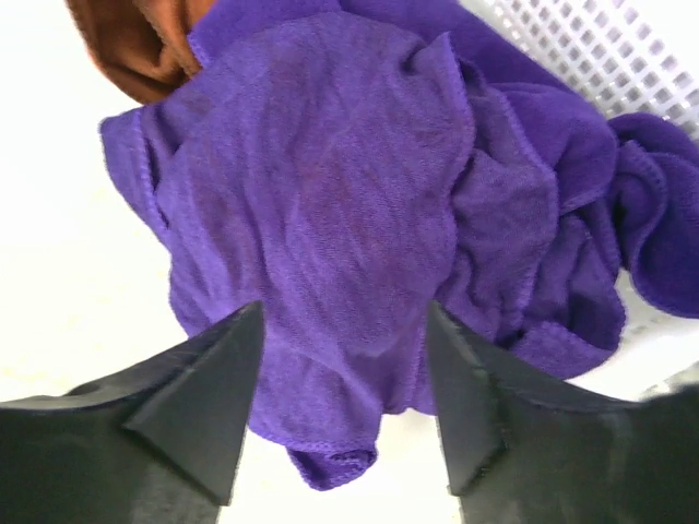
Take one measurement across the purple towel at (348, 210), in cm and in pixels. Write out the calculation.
Real size: about 22.0 cm
Opposite edges: (172, 293), (582, 101)
Size in pixels = sqrt((582 - 172)^2 + (293 - 101)^2) = 453 px
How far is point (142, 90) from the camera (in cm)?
25.1
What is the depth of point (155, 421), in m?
0.07
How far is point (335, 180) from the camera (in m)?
0.18
